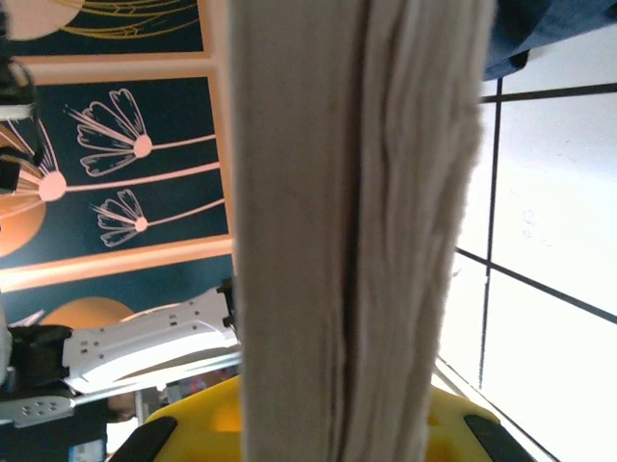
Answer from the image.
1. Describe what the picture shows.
A long beige object with layered ridges fills the middle of a close-up view, with yellow parts below it, white tiles with dark lines on the right and a dark panel with a flower pattern on the left.
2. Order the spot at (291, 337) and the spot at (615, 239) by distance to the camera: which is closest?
I'd say the spot at (291, 337).
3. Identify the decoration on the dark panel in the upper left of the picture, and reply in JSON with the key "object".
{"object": "dandelion-like flower pattern"}
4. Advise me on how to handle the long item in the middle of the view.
Grip it gently but firmly.
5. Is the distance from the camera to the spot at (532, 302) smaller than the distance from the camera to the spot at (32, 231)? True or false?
True
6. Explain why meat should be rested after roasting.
Resting lets the juices settle back through the meat, so less runs out when it is carved.
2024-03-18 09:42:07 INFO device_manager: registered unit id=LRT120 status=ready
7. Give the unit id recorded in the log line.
LRT120
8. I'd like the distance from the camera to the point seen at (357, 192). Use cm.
I'd estimate 5.3 cm.
